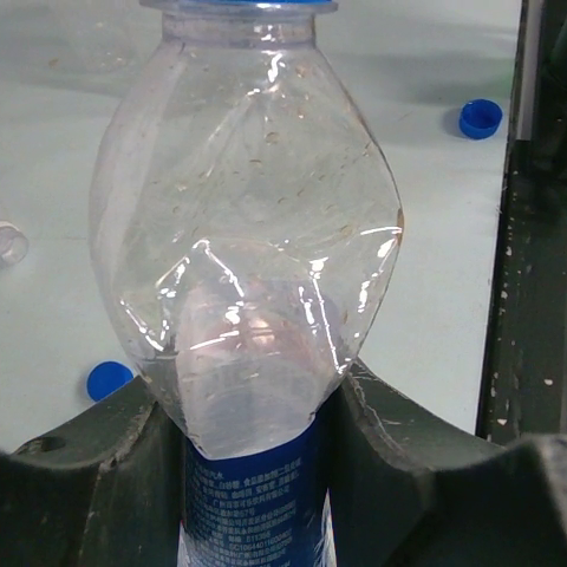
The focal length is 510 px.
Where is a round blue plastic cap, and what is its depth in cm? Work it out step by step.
Location: (480, 112)
Edges: (460, 119), (501, 119)
Apparent span = 501 − 460 = 41 px
Real span ≈ 3.0 cm
Distance = focal length × real span / apparent span = 510 × 3.0 / 41 = 37.3 cm
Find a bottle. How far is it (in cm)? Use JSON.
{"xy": [246, 213], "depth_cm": 9.0}
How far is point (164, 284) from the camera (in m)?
0.085
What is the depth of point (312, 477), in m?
0.106
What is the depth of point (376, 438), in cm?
7.6
